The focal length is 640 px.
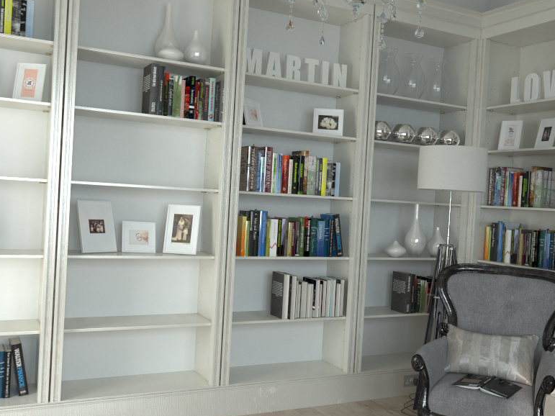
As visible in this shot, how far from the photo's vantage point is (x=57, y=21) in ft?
11.2

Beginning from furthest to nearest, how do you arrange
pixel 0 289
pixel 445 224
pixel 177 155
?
1. pixel 445 224
2. pixel 177 155
3. pixel 0 289

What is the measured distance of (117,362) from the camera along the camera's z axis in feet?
13.1

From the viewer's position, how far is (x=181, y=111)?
12.4 feet

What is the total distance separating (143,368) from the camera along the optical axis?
13.4ft

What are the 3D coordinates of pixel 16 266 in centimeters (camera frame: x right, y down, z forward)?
(-150, 34, 373)

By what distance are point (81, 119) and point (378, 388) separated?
2647 mm

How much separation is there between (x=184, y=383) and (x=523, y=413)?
6.44 feet

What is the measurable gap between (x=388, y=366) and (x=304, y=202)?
1.32 m

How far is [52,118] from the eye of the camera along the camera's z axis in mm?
3428

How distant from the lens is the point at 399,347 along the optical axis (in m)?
4.97

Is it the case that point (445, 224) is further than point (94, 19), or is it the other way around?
point (445, 224)

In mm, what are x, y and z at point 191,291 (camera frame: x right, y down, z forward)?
(-563, 544, 4198)

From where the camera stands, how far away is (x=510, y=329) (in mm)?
3622

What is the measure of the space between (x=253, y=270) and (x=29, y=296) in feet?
4.63

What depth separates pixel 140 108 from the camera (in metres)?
4.01

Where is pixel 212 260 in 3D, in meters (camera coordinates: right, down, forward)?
(-0.40, 0.33, 4.01)

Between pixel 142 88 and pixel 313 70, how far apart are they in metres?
1.13

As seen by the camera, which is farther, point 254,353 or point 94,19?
point 254,353

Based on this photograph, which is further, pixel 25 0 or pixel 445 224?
pixel 445 224

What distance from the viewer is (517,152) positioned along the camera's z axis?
4.55 m

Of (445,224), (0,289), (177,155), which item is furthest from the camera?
(445,224)

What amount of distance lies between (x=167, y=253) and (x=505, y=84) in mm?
2849
